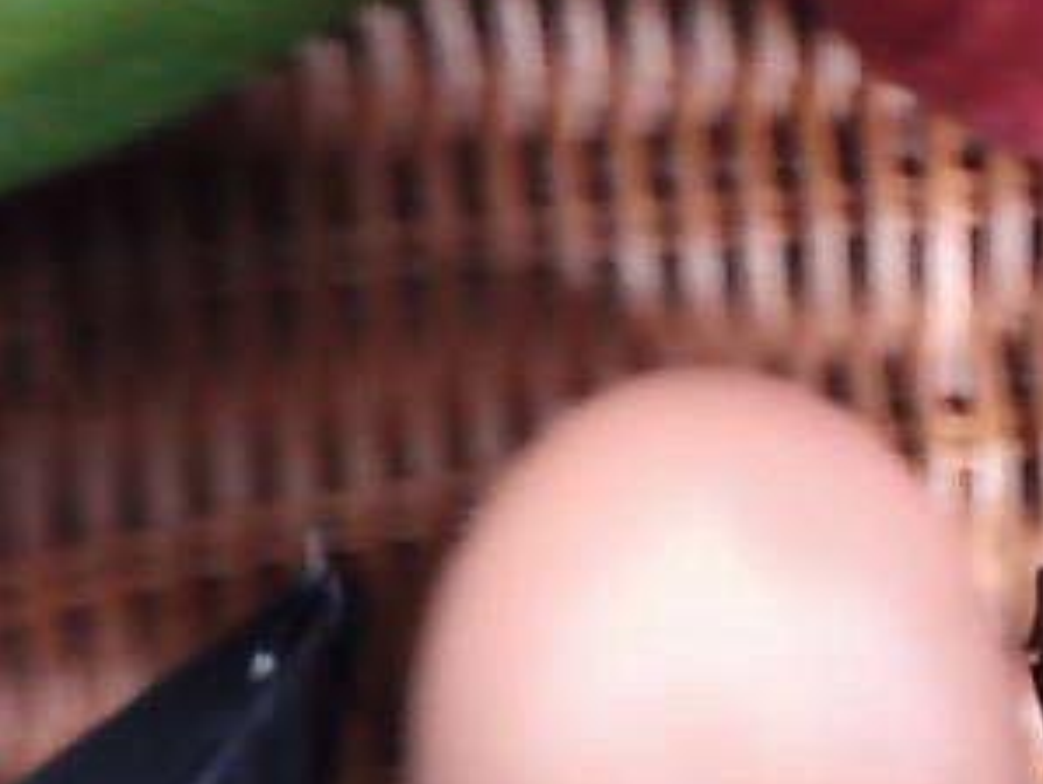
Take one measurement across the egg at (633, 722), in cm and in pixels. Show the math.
Actual size ~ 4.1 cm
Endpoints: (411, 722), (1016, 722)
Size in pixels = 1016 - 411 = 605 px
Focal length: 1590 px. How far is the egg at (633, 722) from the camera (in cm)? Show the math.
Depth = focal length * actual size / size in pixels = 1590 * 4.1 / 605 = 10.8 cm
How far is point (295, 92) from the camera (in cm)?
13.0
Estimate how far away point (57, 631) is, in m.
0.130
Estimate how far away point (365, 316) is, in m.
0.132
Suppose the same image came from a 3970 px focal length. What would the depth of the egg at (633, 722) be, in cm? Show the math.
Depth = focal length * actual size / size in pixels = 3970 * 4.1 / 605 = 26.9 cm
